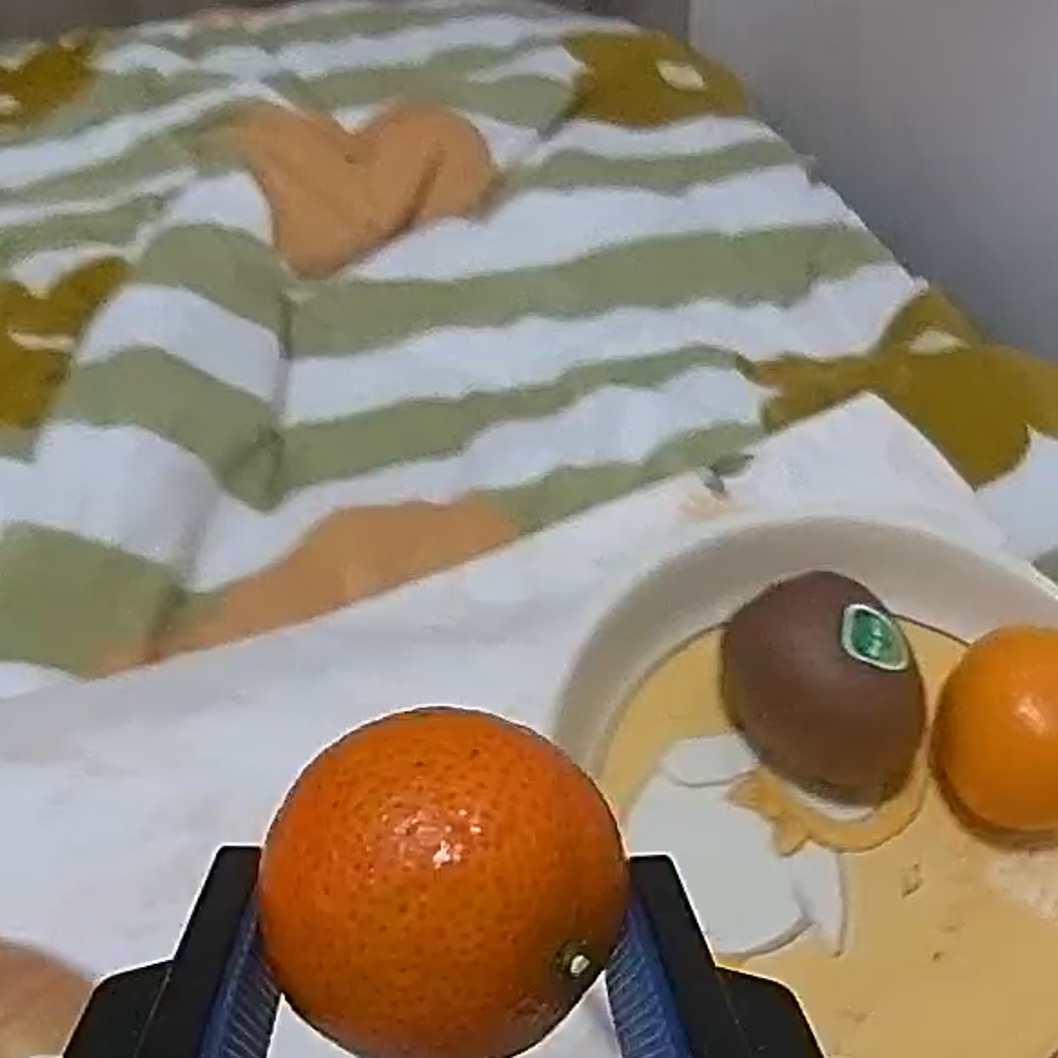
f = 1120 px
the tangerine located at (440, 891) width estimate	3 centimeters
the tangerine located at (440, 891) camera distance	10 centimeters
